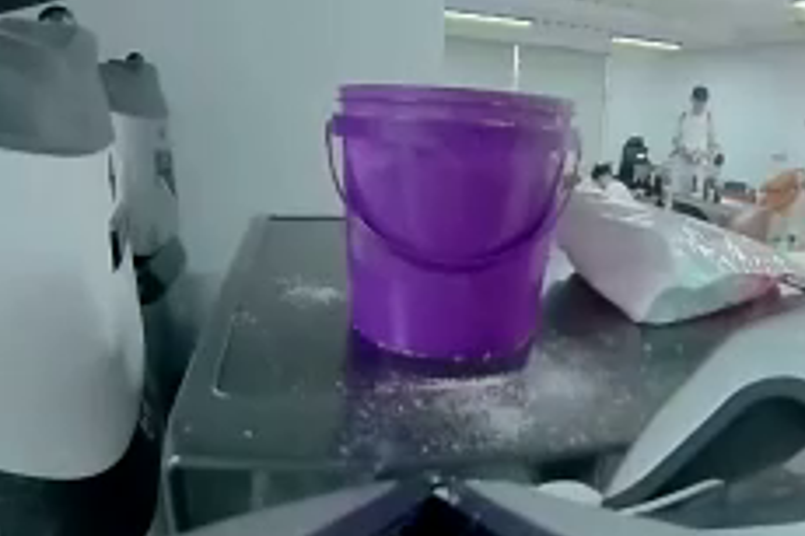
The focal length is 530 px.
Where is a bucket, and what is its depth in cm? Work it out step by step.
Pixel: (449, 222)
Opposite edges: (348, 221), (550, 236)
Apparent size = √((550 − 348)² + (236 − 221)²) = 203 px
Actual size ≈ 12.6 cm
Depth = focal length × actual size / apparent size = 530 × 12.6 / 203 = 32.9 cm
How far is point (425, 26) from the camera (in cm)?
162.9
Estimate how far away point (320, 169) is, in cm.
163.7
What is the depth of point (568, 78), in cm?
490.0
